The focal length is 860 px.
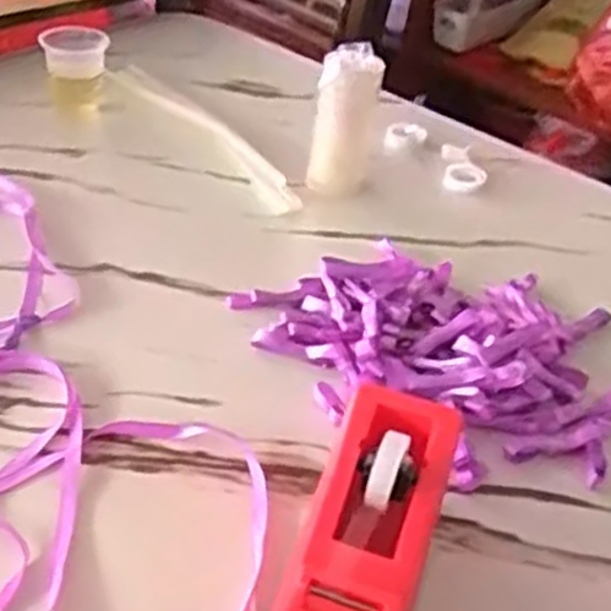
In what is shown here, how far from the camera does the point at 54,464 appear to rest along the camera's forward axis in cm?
46.7

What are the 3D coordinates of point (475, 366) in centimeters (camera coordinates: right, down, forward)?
(10.5, 4.0, 55.4)

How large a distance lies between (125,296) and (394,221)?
0.285m

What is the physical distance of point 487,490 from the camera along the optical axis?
506 millimetres

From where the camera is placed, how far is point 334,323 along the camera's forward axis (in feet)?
1.957

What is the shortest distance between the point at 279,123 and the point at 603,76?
98.9cm

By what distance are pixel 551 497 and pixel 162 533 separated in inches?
9.01

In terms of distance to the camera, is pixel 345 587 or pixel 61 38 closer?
pixel 345 587

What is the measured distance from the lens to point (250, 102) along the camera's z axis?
0.922m

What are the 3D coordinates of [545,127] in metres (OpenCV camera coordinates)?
(0.452, -0.332, 1.774)

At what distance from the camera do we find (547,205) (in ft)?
2.732

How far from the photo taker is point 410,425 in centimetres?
43.0

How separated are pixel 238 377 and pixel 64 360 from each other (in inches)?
4.48

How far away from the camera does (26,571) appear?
1.322ft

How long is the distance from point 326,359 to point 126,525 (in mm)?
188

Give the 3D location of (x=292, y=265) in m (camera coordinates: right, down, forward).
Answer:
(-0.013, -0.031, 0.714)

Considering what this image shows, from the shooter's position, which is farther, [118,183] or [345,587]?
[118,183]

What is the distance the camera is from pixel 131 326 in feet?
1.890

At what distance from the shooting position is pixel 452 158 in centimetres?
85.3

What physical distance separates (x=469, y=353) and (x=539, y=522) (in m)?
0.127

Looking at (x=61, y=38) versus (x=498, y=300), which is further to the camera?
(x=61, y=38)

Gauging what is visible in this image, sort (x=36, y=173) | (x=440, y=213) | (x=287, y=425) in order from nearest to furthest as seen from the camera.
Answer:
(x=287, y=425)
(x=36, y=173)
(x=440, y=213)

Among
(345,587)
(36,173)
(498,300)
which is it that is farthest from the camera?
(36,173)
